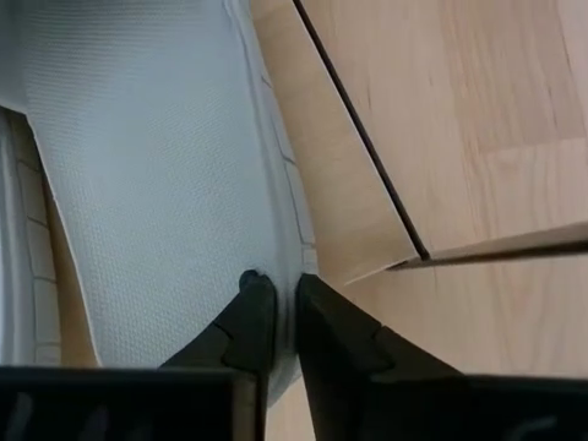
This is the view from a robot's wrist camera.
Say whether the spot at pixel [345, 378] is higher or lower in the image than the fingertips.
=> lower
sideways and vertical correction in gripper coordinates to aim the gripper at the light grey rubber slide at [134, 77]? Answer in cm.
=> left: 5.4 cm / up: 5.6 cm
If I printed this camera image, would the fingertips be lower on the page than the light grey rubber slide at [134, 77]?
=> yes
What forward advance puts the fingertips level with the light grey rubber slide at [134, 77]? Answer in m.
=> 0.067 m
